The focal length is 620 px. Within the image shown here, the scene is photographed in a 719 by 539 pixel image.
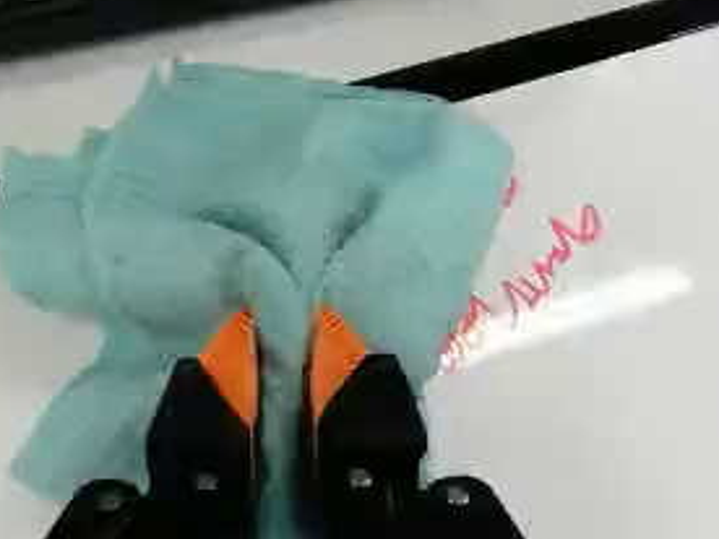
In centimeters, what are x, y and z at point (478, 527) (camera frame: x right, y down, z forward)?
(2.2, 4.8, 12.3)

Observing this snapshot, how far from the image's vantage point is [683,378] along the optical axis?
0.765ft

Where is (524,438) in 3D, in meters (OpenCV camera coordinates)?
(0.053, 0.055, 0.216)

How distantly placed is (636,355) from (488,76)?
0.522 ft

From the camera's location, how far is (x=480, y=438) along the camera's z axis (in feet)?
0.703

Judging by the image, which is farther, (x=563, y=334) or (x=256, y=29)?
(x=256, y=29)

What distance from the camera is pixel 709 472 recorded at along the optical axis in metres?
0.217

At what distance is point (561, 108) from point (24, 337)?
0.253 meters

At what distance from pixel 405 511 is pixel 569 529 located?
9.7cm

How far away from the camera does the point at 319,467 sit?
0.435ft

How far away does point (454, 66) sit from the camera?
0.312 metres

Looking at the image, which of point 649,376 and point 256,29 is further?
point 256,29

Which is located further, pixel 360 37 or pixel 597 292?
pixel 360 37

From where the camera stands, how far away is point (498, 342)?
234mm

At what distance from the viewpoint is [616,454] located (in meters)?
0.217

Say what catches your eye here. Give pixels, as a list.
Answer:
- towel (212, 170)

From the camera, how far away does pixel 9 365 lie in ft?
0.687

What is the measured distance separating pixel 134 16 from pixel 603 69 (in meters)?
0.231
